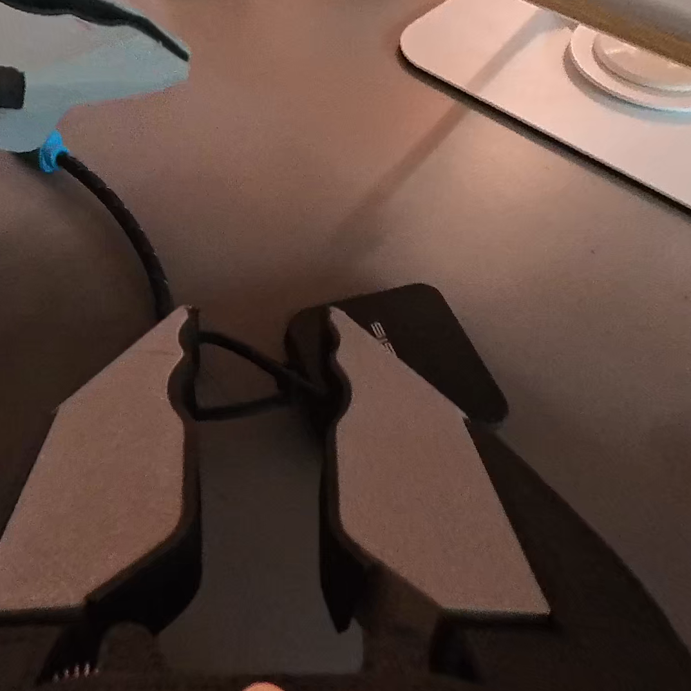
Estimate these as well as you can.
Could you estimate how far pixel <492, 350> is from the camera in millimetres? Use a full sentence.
The camera depth at pixel <492, 350> is 207 mm.
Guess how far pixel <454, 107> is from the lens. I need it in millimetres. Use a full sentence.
Seen from the camera, pixel <454, 107> lies at a depth of 281 mm.
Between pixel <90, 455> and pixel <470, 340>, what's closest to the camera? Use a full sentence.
Of pixel <90, 455> and pixel <470, 340>, the camera is closer to pixel <90, 455>.
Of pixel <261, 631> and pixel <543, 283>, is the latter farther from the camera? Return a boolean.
true
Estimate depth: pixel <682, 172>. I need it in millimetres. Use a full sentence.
The camera depth at pixel <682, 172> is 263 mm.
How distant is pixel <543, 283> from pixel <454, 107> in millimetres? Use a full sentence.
The real-world distance between pixel <454, 107> and pixel <543, 283> is approximately 113 mm.
